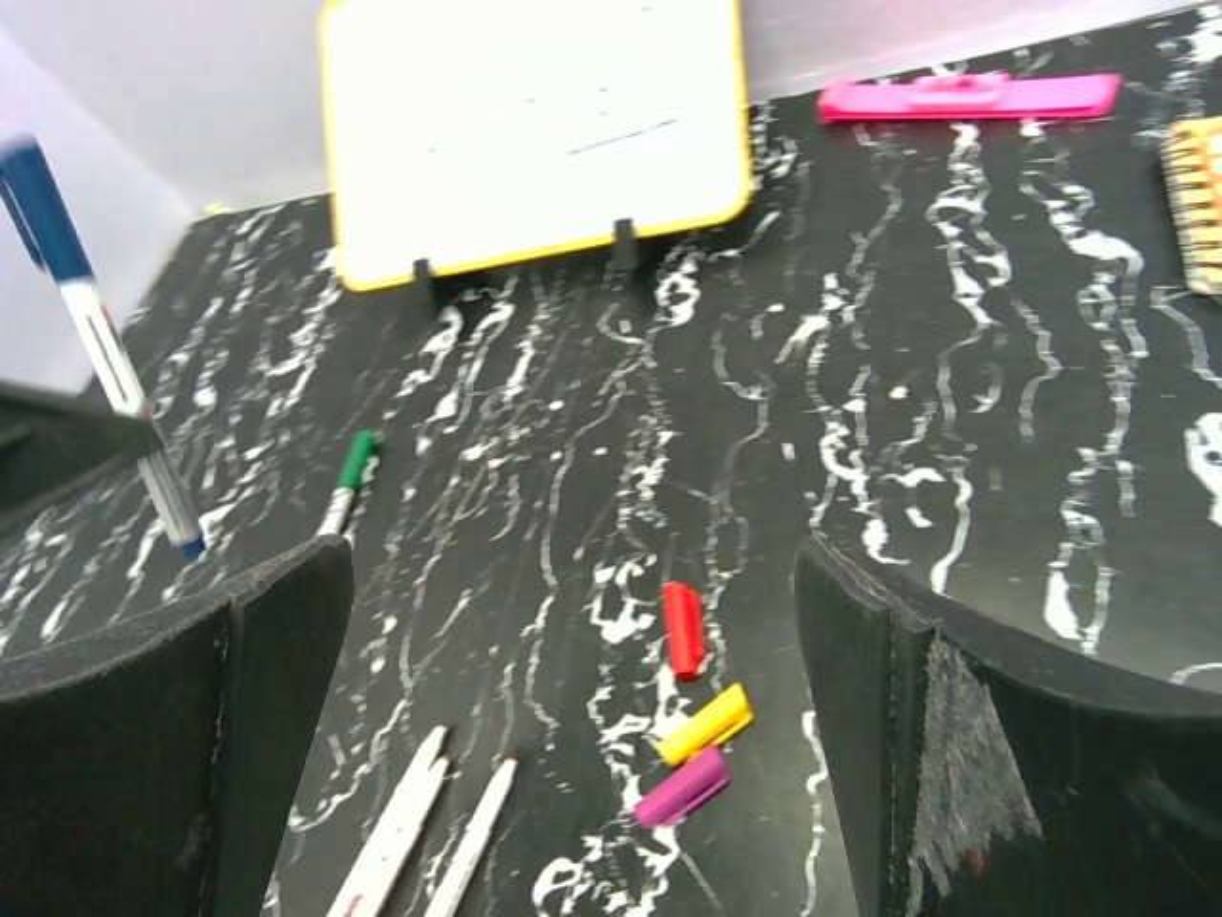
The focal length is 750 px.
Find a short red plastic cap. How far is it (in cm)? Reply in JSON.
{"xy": [682, 629], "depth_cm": 32.7}
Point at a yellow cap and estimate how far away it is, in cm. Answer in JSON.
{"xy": [705, 725], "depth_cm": 30.2}
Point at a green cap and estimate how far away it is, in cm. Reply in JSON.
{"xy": [348, 478], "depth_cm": 46.1}
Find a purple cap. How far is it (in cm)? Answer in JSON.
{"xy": [680, 786], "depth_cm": 29.3}
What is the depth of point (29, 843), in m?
0.064
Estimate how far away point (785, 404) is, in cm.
38.0
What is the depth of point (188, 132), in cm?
69.9
